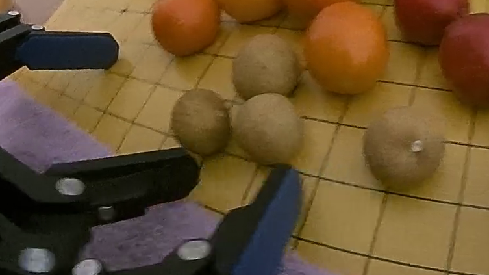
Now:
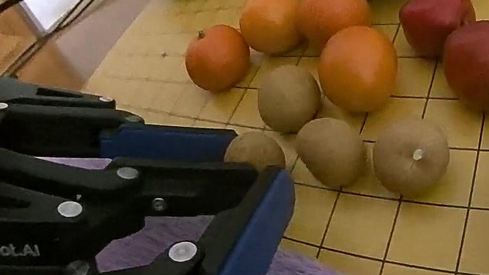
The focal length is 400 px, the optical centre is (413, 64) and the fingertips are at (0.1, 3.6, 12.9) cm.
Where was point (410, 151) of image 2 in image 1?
[406, 141]
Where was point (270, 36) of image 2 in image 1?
[247, 2]
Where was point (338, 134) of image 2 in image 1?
[318, 115]
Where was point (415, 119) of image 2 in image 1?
[403, 108]
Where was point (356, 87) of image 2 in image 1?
[347, 68]
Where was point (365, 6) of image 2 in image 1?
out of view
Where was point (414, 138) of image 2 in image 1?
[410, 129]
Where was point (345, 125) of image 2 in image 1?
[325, 106]
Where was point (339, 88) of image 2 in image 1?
[328, 67]
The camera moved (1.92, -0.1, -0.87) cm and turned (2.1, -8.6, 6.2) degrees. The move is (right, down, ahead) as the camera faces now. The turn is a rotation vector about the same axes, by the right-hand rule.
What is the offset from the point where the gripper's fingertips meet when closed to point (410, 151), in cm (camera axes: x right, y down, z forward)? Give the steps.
Same point in image 1: (406, 141)
Lens distortion: small
Without the rotation = (406, 141) rotated by (-2.1, 8.6, -6.2) degrees = (476, 154)
Parallax in x = 476 - 410 = 66 px
Pixels from centre = 476 - 413 = 63 px
Depth = (focal length * move right - pixels from centre * move ahead) / parallax = (400 * 1.92 - 63 * (-0.87)) / 66 = (768 - (-54.81)) / 66 = 822.81 / 66 = 12.5 cm
Right of the camera = (x - centre x) * depth / focal length = (410 - 413) * 12.5 / 400 = -0.1 cm
Down from the camera = (y - centre y) * depth / focal length = (151 - 64) * 12.5 / 400 = 2.7 cm
Offset = (right, down, depth) - fingertips = (-0.1, 2.7, 12.5) - (0.1, 3.6, 12.9) = (-0.2, -0.9, -0.4) cm
Between the fingers? yes
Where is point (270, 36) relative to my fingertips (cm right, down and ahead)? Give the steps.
Same point in image 1: (247, 2)
Lens distortion: too large to triangulate
Depth by eye ≈ 18.2 cm
Right of the camera ≈ -6.8 cm
Down from the camera ≈ -1.3 cm
Offset = (right, down, depth) - fingertips = (-6.8, -1.3, 18.2) - (0.1, 3.6, 12.9) = (-6.9, -4.9, 5.3) cm
Between the fingers? no
